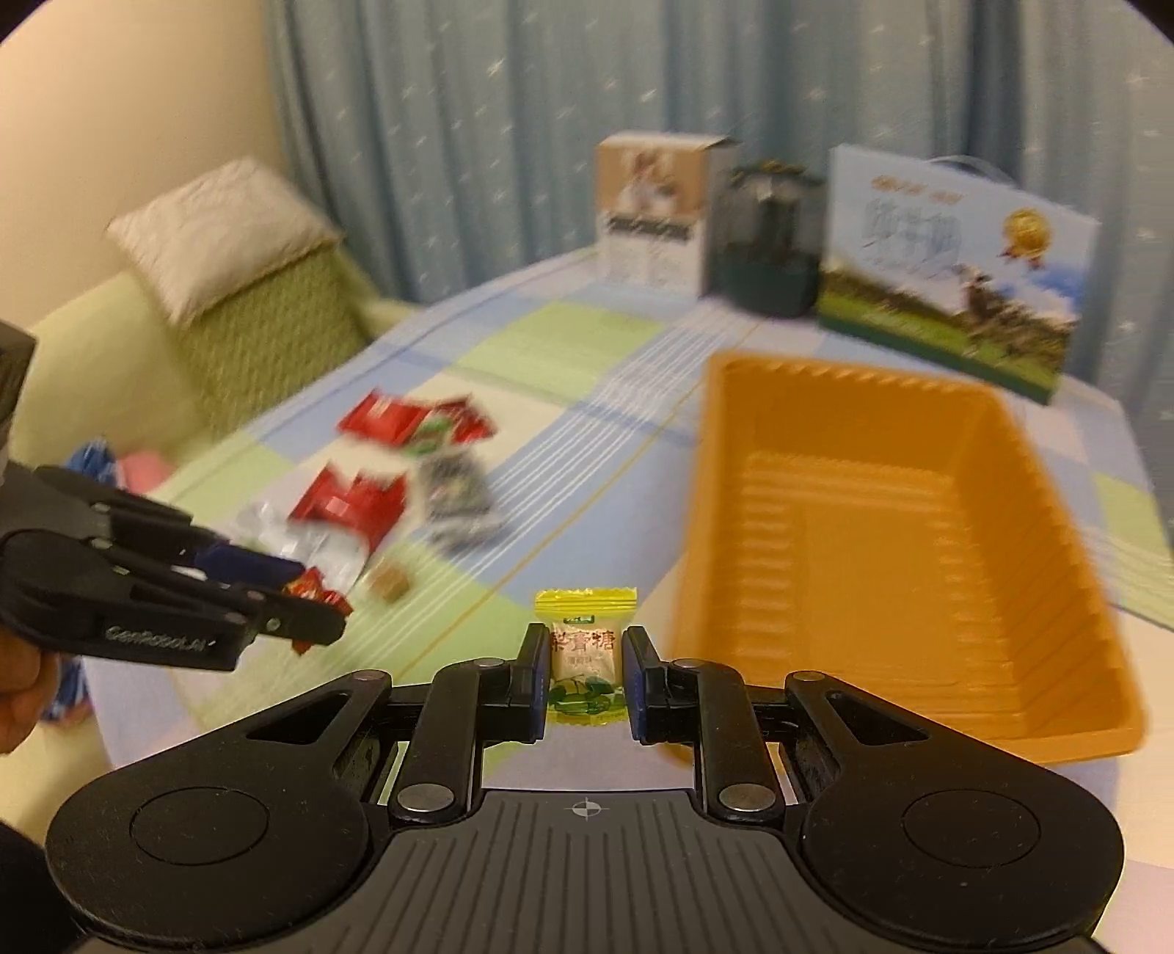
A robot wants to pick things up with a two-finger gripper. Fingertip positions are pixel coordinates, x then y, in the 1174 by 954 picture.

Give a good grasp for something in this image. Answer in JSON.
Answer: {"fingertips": [[417, 514], [500, 487]]}

